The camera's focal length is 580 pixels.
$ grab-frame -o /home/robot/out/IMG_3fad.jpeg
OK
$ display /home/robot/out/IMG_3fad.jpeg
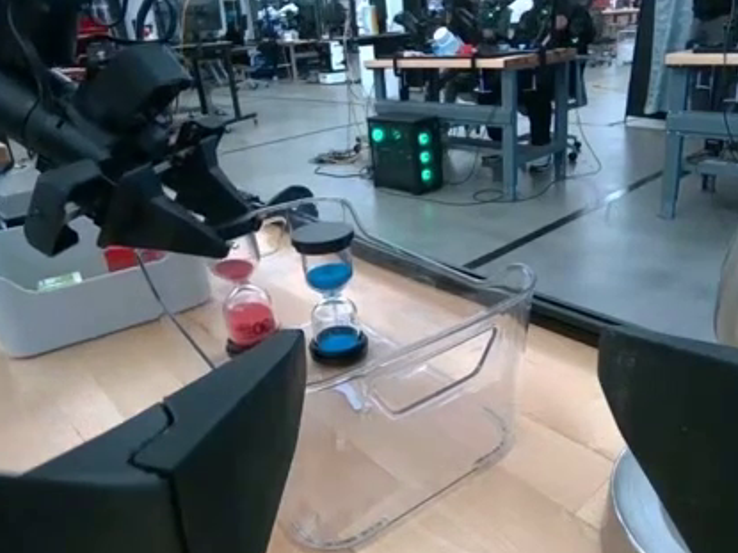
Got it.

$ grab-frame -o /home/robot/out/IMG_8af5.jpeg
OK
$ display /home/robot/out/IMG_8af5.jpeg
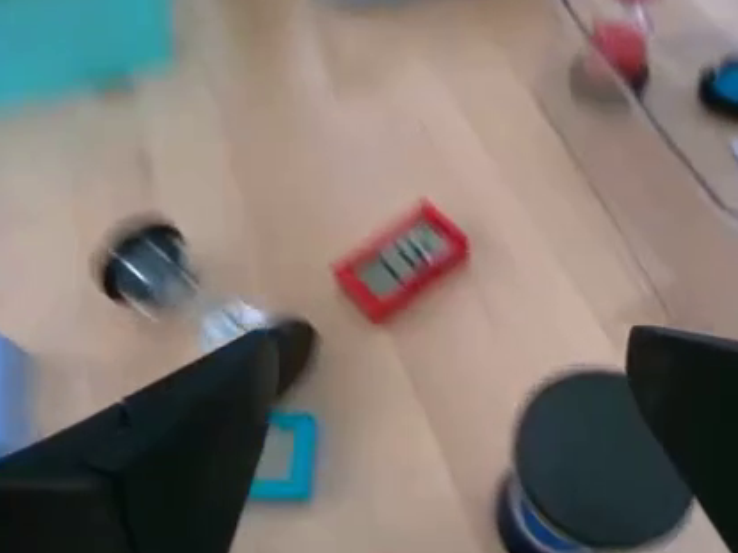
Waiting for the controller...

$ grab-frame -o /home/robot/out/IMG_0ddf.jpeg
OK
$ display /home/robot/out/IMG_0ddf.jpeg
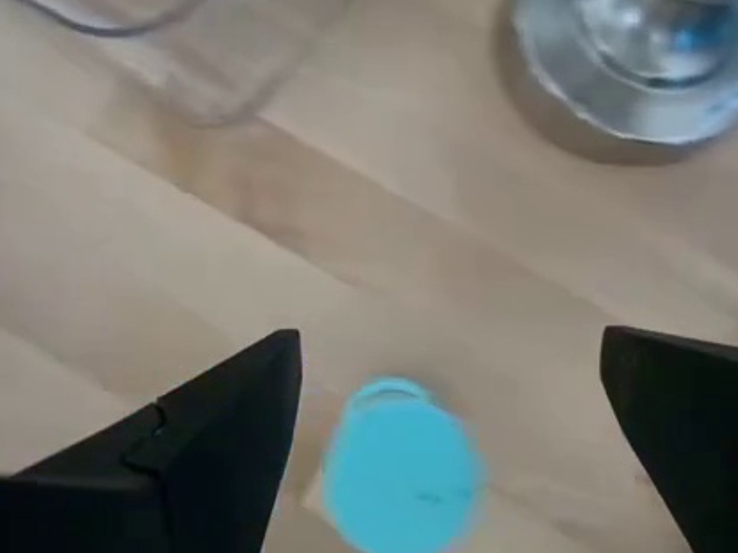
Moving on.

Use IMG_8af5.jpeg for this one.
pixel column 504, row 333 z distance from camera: 27 centimeters.
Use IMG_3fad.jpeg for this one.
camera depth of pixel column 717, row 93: 258 centimeters.
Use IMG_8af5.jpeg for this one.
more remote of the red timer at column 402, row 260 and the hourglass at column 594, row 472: The red timer.
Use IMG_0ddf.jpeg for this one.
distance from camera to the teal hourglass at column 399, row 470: 16 centimeters.
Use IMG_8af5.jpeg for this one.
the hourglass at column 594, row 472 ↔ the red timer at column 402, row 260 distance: 16 centimeters.
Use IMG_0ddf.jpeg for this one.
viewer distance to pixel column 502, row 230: 26 centimeters.
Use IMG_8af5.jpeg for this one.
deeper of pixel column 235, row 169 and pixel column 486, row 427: Pixel column 235, row 169.
